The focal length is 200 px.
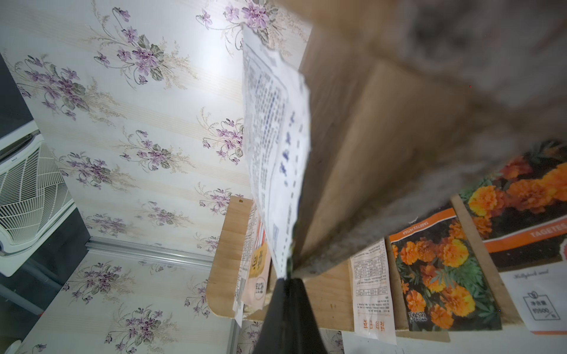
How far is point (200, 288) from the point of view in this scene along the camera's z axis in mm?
732

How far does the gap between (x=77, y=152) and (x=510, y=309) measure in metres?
0.805

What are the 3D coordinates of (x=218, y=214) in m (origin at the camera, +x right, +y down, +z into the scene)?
(-0.212, 0.115, 0.635)

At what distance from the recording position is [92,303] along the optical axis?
61.4cm

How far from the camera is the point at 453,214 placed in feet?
0.776

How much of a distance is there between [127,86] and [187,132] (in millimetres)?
132

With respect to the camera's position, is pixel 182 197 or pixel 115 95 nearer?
pixel 115 95

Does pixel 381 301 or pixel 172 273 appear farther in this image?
pixel 172 273

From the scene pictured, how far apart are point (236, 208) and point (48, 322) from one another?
0.671 meters

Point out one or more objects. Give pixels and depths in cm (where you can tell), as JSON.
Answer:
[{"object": "white seed bag", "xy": [276, 146]}, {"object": "shelf board", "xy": [328, 298], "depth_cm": 36.9}]

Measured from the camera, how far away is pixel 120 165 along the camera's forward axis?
52.0cm

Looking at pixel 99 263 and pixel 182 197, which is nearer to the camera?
pixel 182 197

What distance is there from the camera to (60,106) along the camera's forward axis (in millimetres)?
423

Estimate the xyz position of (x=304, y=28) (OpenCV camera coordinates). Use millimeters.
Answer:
(31, -229, 331)

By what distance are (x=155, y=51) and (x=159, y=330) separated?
73.5 centimetres

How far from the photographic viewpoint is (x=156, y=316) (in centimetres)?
64.4

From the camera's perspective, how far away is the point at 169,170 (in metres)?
0.529

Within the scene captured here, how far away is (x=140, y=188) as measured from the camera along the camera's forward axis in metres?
0.567
